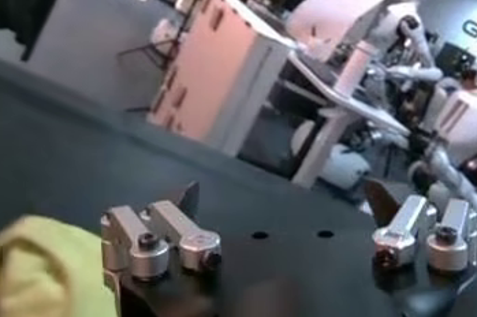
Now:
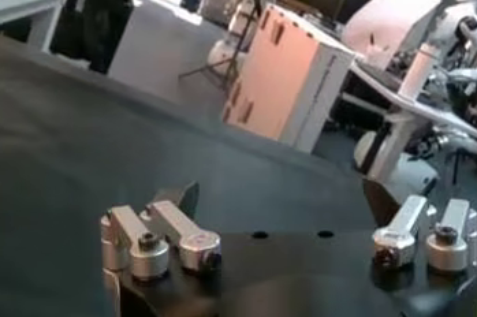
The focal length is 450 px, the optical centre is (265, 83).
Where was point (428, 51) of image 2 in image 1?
[366, 48]
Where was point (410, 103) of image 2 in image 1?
[345, 99]
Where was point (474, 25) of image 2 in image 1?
[414, 24]
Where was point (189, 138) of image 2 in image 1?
[88, 135]
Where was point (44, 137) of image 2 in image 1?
out of view
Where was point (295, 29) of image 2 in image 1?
[234, 16]
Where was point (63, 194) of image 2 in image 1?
out of view
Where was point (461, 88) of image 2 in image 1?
[397, 84]
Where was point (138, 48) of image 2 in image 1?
[75, 20]
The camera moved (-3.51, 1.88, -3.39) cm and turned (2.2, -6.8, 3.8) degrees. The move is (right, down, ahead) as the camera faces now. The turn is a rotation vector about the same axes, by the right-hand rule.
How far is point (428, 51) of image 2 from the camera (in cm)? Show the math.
In image 1: (366, 48)
Lens distortion: small
Without the rotation = (366, 48) rotated by (-2.2, 6.8, -3.8) degrees = (421, 56)
Shift in x = 421 - 428 = -7 px, too small to triangulate
Depth by eye ≈ 145.9 cm
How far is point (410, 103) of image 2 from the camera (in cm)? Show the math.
In image 1: (345, 99)
Lens distortion: small
Without the rotation = (345, 99) rotated by (-2.2, 6.8, -3.8) degrees = (403, 110)
Shift in x = 403 - 410 = -7 px, too small to triangulate
Depth by eye ≈ 146.3 cm
